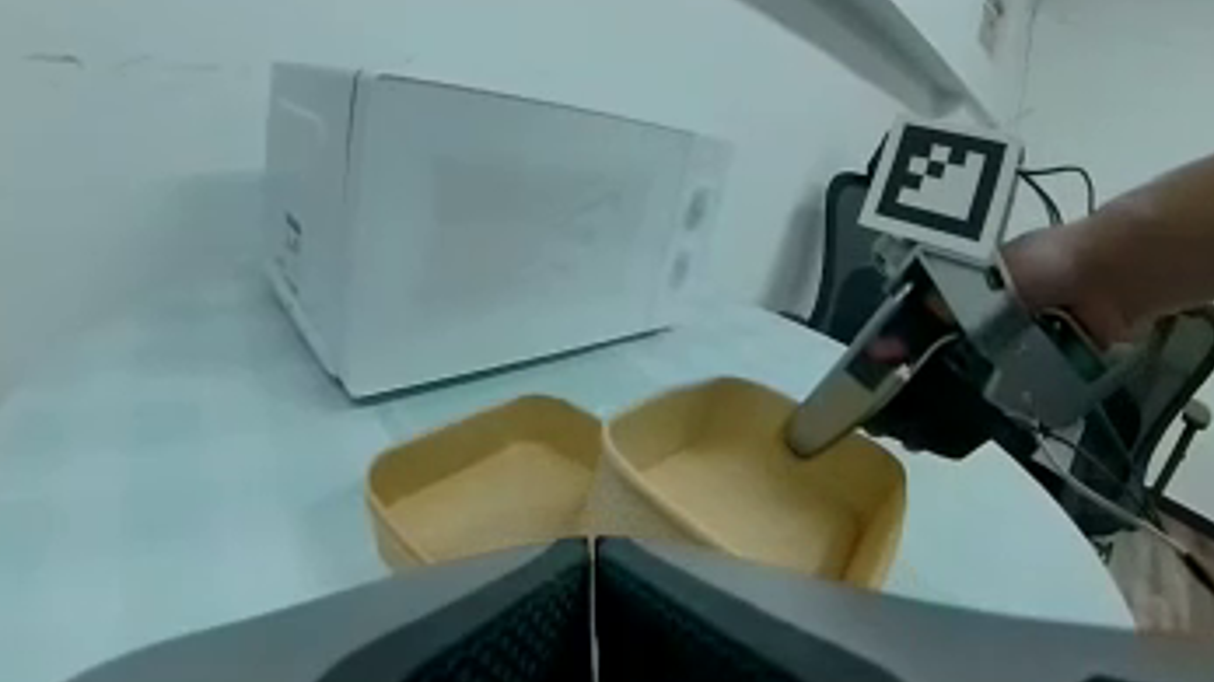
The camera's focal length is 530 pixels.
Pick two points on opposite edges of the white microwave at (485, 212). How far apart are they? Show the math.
Actual span ≈ 23.2 cm
Opposite edges: (459, 371), (505, 95)
Apparent span = √((505 − 459)² + (371 − 95)²) = 280 px
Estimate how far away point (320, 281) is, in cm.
40.1
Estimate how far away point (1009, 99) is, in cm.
219.4
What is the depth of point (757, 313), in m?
0.854
